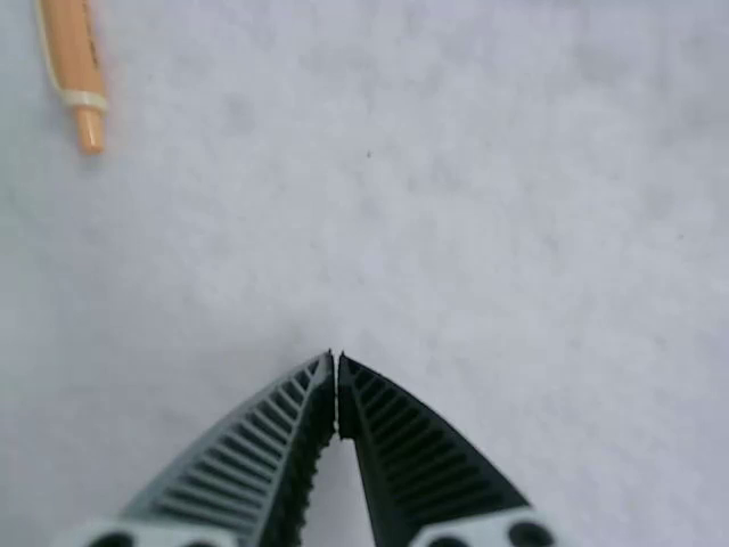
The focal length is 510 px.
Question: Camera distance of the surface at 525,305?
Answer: 0.162 metres.

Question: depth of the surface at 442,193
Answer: 0.160 metres.

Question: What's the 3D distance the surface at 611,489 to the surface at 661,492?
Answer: 0.016 metres.

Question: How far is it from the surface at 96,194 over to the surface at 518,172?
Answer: 0.131 metres.

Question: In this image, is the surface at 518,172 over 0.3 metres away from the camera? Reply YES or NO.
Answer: NO.

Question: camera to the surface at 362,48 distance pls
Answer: 0.159 metres.

